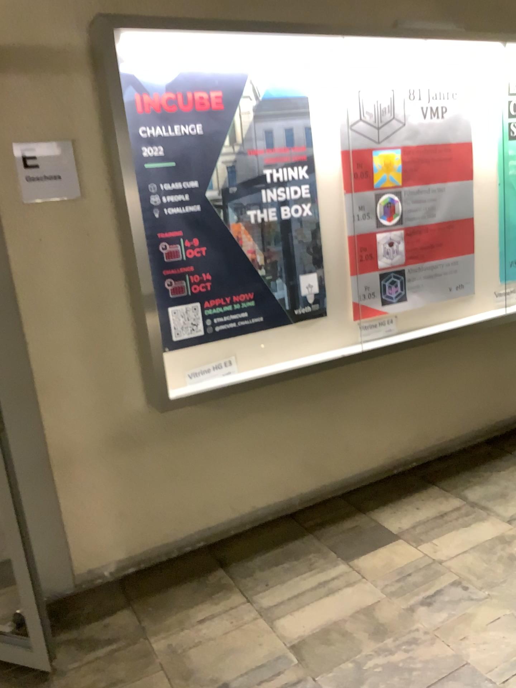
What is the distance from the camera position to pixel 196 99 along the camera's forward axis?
2.33 m

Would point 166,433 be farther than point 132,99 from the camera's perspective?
Yes

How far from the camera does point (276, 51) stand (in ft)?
7.68

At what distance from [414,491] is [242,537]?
0.93 meters

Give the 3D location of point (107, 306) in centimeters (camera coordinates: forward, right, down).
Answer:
(234, -61, -12)

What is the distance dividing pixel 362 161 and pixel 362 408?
1252 millimetres

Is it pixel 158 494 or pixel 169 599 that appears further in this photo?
pixel 158 494

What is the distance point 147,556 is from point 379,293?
1671 mm

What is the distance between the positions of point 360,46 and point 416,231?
3.07ft

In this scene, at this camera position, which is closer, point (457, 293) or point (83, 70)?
point (83, 70)

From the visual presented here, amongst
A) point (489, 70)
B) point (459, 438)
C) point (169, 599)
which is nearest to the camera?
point (169, 599)

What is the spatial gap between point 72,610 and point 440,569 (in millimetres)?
1497

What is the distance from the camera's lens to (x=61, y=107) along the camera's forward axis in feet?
7.05

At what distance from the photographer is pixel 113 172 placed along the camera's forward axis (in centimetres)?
223

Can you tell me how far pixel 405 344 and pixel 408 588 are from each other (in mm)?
1258

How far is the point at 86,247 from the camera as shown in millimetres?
2271

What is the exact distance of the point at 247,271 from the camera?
257 centimetres

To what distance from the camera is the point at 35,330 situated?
2223 millimetres

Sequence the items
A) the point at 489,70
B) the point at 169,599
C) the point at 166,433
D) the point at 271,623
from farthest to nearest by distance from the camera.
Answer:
the point at 489,70 → the point at 166,433 → the point at 169,599 → the point at 271,623

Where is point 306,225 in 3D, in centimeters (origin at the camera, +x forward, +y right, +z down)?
(267, 23, -51)

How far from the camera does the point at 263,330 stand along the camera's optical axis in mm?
2650

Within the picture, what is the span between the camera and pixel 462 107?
299cm

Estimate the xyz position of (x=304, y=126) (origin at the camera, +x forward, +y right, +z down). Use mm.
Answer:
(2578, 210, -939)
